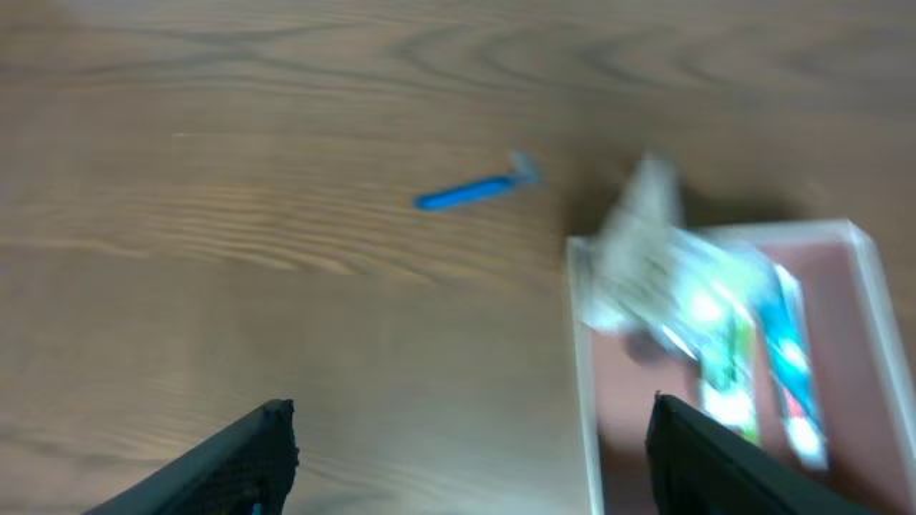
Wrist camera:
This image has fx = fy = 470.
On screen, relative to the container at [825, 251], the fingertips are lower.
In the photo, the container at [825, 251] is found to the right of the gripper.
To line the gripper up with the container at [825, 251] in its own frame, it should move 25.7 cm to the right and 6.7 cm down.
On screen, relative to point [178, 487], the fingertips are higher.
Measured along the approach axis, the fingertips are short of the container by 22.4 cm.
